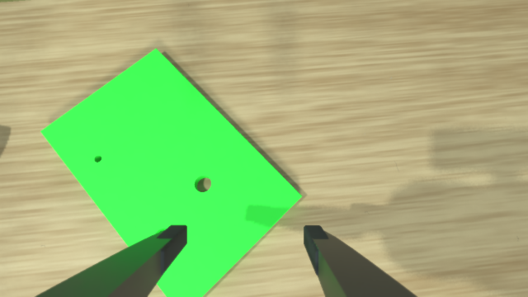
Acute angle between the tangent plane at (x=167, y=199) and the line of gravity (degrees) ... 90 degrees
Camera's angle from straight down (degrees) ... 17 degrees
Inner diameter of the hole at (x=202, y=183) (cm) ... 1.4 centimeters
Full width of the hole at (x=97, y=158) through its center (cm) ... 0.6 centimeters
